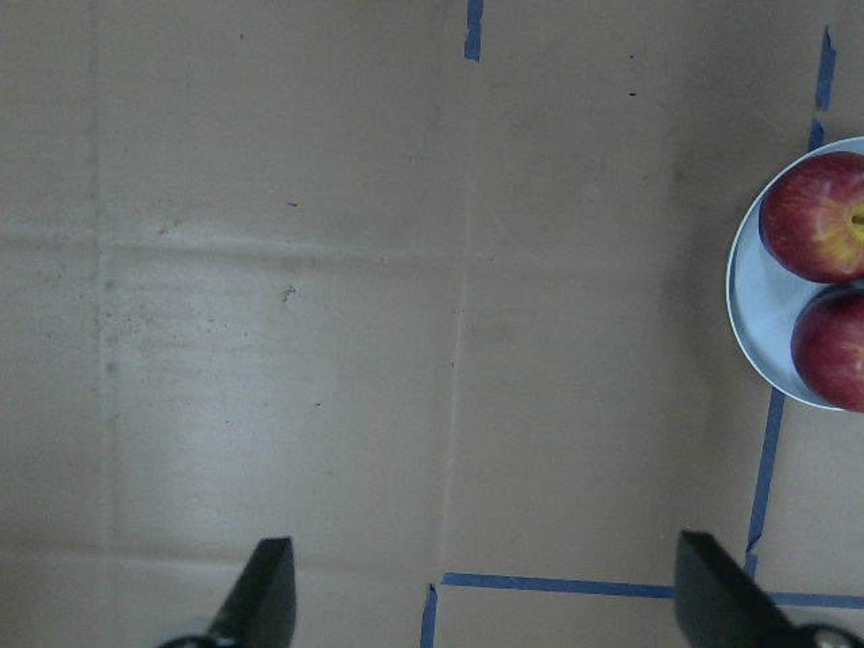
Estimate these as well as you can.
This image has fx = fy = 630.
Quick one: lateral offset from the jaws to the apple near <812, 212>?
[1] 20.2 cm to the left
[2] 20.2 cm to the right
2
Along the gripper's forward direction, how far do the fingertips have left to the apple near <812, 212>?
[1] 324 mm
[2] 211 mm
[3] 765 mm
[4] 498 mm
2
